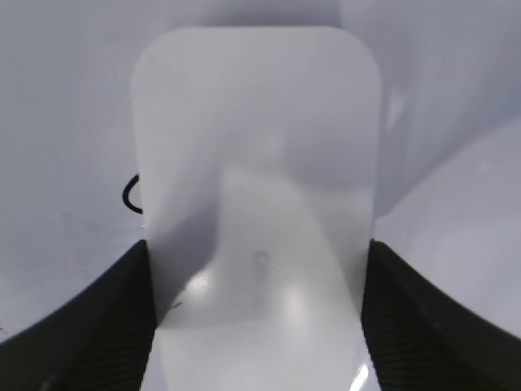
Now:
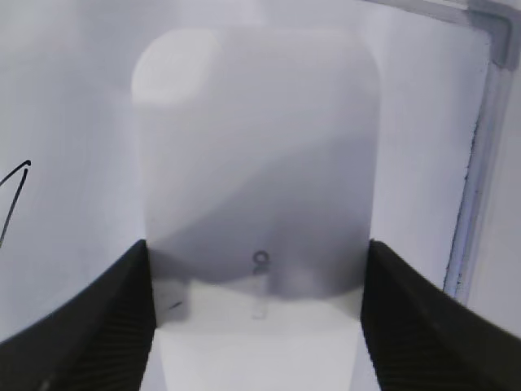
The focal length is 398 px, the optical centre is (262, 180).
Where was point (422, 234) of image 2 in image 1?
out of view
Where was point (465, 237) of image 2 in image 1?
out of view
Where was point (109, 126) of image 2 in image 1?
out of view
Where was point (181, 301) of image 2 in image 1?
moved
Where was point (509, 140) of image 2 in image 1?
out of view
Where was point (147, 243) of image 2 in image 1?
on the gripper
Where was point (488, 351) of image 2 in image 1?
on the gripper
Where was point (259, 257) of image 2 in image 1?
moved
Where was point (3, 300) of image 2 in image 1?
out of view
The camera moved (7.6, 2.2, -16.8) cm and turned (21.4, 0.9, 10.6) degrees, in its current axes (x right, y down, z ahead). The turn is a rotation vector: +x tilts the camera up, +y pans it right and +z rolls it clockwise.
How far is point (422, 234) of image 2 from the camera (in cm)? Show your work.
In image 1: out of view, so can't triangulate
Depth: about 31.8 cm
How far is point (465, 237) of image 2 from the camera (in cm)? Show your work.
In image 1: out of view, so can't triangulate
Depth: about 32.2 cm
